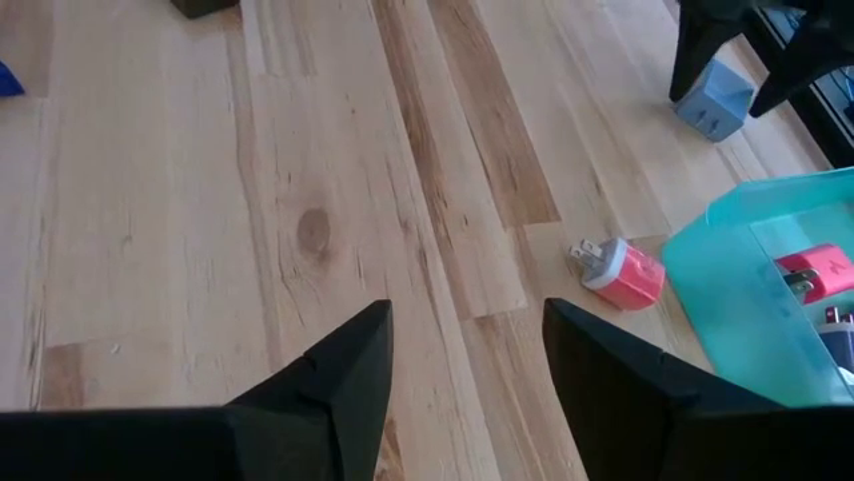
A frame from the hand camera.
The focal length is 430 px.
Please tell me the depth of the pink-red plug as seen from the camera.
Answer: Close to 238 millimeters.
how big is the pink-red plug lengthwise
Answer: I'd put the pink-red plug at 52 millimeters.
gripper aperture needed for the pink-red plug?
Answer: It measures about 35 millimeters.
